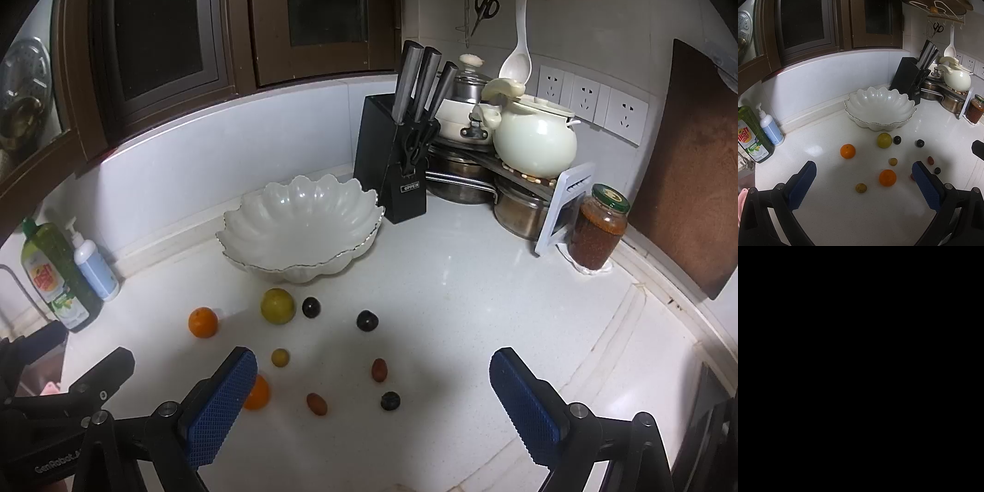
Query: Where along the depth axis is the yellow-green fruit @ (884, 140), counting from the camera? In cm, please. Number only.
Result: 34
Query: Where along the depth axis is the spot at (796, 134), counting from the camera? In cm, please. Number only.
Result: 44
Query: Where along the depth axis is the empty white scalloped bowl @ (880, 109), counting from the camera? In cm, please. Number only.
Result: 52
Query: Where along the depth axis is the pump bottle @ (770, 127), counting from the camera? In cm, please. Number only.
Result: 33
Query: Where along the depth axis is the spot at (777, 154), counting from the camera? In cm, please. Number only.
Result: 36
